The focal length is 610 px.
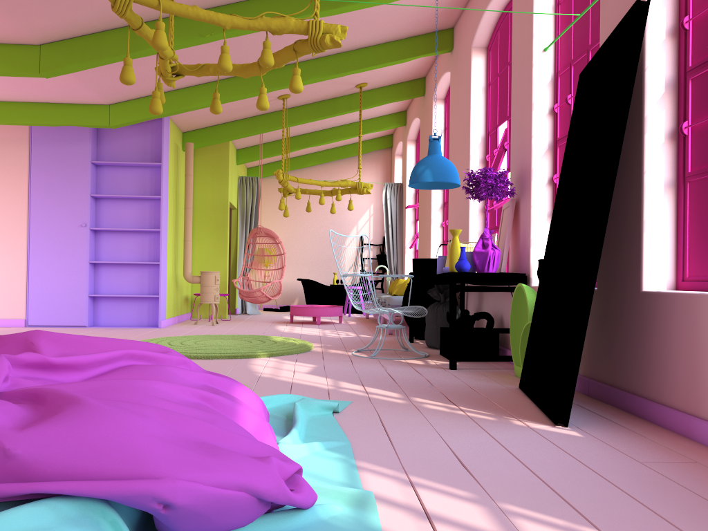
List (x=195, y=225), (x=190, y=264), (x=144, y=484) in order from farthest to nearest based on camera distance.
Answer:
(x=195, y=225), (x=190, y=264), (x=144, y=484)

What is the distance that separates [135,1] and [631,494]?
12.3ft

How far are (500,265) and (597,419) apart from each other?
2.42m

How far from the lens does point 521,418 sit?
3.32m

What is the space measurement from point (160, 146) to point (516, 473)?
7.86 meters

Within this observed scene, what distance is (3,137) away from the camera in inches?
337

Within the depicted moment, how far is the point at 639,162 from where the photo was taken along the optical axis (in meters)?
3.49

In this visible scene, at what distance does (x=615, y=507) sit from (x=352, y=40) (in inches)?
271

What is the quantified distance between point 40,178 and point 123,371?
742 cm

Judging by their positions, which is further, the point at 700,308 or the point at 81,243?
the point at 81,243

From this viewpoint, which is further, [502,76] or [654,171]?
[502,76]

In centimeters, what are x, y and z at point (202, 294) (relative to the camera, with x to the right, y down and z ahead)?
(-232, 34, 940)

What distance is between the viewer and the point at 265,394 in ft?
12.8

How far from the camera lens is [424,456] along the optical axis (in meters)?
2.58

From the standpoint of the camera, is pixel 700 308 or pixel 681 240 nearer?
pixel 700 308

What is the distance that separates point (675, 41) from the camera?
347 centimetres

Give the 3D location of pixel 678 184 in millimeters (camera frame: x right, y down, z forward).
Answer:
(1824, -492, 3446)

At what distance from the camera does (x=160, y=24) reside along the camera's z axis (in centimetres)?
376

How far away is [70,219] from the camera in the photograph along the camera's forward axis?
8.58 meters

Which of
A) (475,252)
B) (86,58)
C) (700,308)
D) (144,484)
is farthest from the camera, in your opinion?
(86,58)

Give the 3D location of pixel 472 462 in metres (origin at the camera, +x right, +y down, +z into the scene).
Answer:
(0.49, 0.78, 2.52)

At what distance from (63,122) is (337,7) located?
4.02m

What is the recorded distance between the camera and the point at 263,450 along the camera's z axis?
1.92 m
